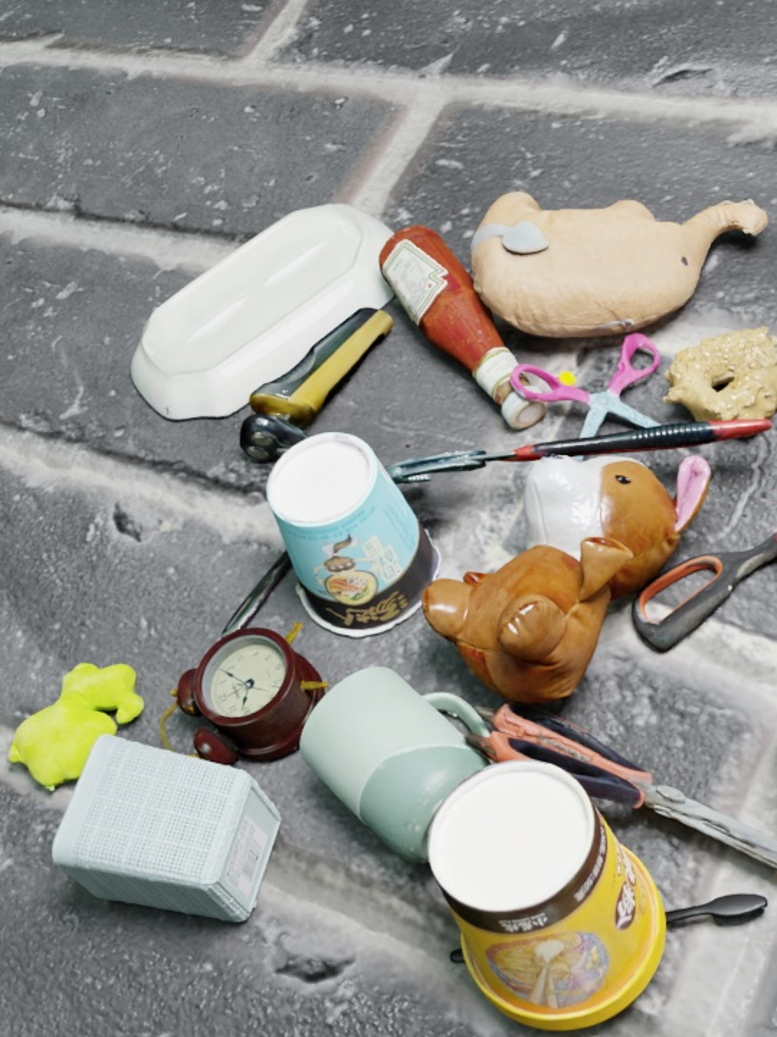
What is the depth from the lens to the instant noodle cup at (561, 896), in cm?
73.6
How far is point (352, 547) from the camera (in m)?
0.873
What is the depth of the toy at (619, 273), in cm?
101.8
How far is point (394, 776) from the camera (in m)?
0.797
